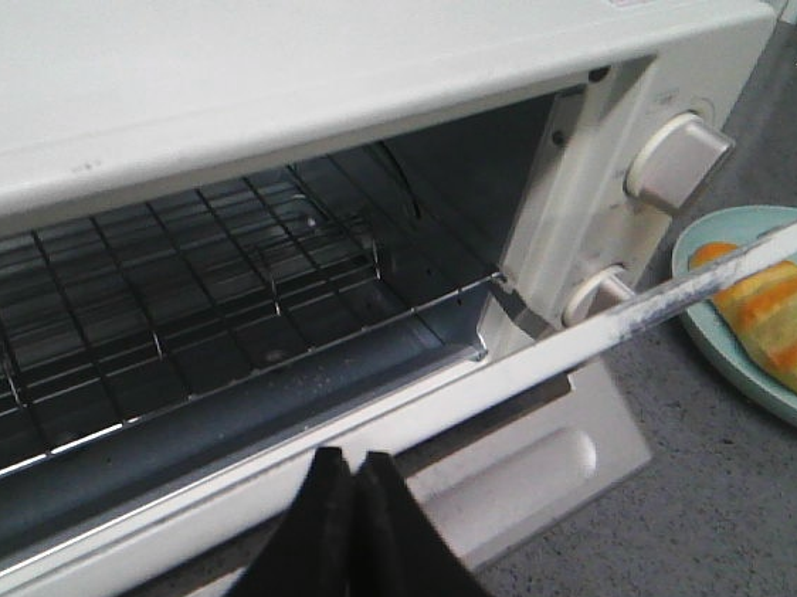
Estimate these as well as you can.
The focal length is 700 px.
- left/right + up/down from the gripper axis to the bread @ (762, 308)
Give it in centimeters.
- In the end effector's frame, pointing the fingers straight at the bread @ (762, 308) calls for a shift of 21.7 centimeters to the right and 5.5 centimeters down.
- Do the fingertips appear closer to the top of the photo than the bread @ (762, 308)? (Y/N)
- N.
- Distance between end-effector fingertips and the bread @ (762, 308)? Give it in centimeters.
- Distance is 33.1 centimeters.
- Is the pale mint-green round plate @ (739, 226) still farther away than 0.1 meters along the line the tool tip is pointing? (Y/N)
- Y
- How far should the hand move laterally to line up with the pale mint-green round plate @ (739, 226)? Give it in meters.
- 0.229 meters to the right to line up with the pale mint-green round plate @ (739, 226).
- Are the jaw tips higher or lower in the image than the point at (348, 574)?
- The jaw tips are higher in the image.
